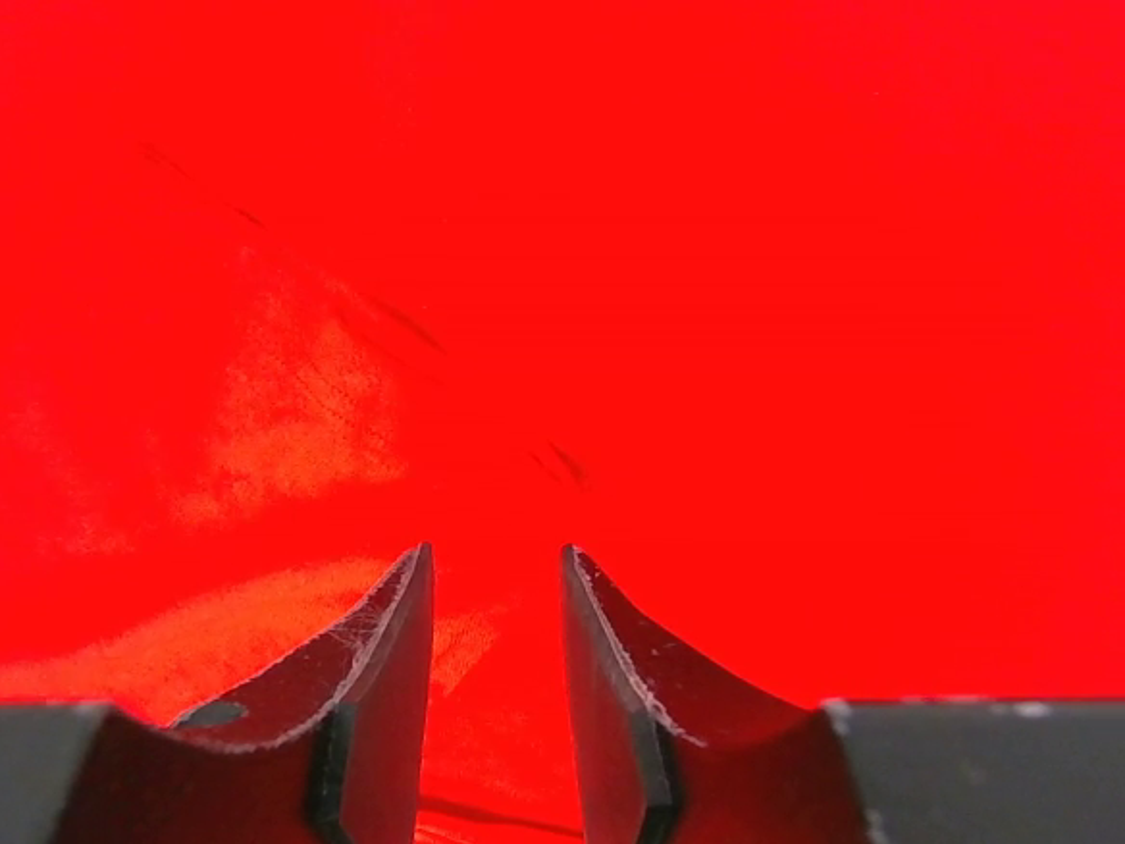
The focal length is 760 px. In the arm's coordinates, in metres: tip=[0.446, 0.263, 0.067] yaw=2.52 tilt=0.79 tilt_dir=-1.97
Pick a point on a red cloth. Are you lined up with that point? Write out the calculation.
Red cloth: at (729, 297)
Spot straight below the gripper: (536, 526)
Error right in the image ≈ 0.047 m
Error up in the image ≈ 0.057 m
Image right, in the arm's axes = (cos(yaw), sin(yaw)) = (cos(2.52), sin(2.52)) = (-0.813, 0.582)
Image up, in the arm's axes = (-sin(yaw), cos(yaw)) = (-0.582, -0.813)
Move = error right × image right + error up × image up = 0.047 × (-0.813, 0.582) + 0.057 × (-0.582, -0.813) = (-0.071, -0.019) m
New position = tip + move = (0.446, 0.263) + (-0.071, -0.019) = (0.375, 0.244) m
Length of the move = √((-0.071)² + (-0.019)²) = 0.073 m
Lined up (within 0.02 m)? 0.073 ≥ 0.02, so no
